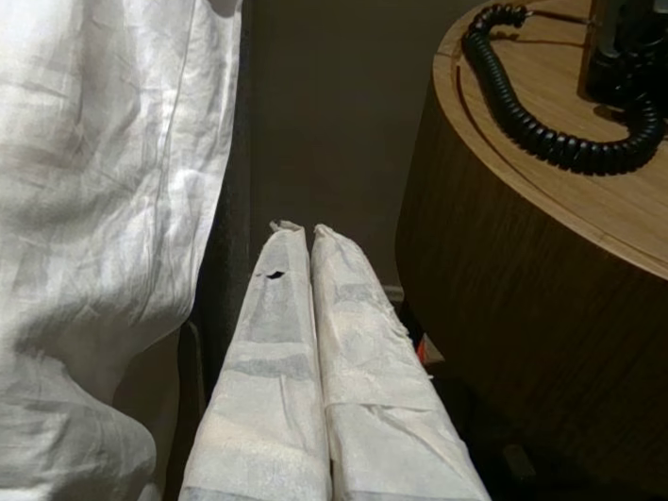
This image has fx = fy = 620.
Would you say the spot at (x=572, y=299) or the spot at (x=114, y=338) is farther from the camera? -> The spot at (x=572, y=299)
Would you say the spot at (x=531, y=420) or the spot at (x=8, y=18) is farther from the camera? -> The spot at (x=531, y=420)
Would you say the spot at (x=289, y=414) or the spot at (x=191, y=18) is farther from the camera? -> The spot at (x=191, y=18)
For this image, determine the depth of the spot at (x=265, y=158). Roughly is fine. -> 82 cm
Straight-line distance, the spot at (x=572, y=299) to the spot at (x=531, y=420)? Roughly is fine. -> 10 cm
